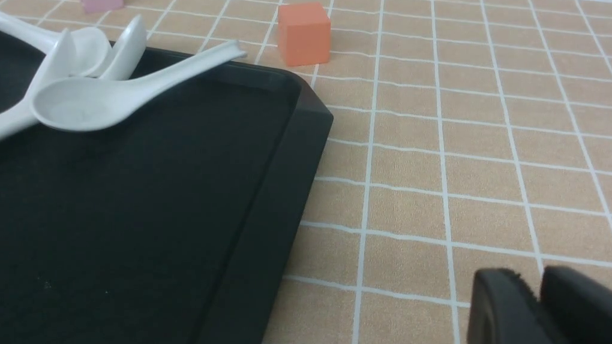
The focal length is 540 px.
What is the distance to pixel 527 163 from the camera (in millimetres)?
369

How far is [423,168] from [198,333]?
182mm

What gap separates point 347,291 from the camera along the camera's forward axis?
283 mm

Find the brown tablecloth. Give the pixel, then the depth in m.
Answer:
(483, 133), 0.390 m

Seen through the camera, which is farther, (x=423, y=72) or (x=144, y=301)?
(x=423, y=72)

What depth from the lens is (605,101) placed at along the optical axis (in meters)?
0.430

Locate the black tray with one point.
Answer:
[249, 217]

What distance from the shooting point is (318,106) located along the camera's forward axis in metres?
0.361

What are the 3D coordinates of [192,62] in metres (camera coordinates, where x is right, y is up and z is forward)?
(-0.081, 0.079, 0.394)

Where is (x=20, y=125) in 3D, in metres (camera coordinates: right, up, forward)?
(-0.175, 0.029, 0.337)

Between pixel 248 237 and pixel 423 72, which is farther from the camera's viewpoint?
pixel 423 72

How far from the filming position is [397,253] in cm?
30.5

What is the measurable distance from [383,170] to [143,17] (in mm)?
278

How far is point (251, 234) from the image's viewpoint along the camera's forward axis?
10.83 inches

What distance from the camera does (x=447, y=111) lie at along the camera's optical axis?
1.347 feet

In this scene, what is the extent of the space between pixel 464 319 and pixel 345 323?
6.1 centimetres

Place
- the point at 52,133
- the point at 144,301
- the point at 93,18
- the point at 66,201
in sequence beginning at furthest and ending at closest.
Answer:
the point at 93,18, the point at 52,133, the point at 66,201, the point at 144,301

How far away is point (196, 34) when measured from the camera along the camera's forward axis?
476mm

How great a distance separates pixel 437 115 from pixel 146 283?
24.2 centimetres
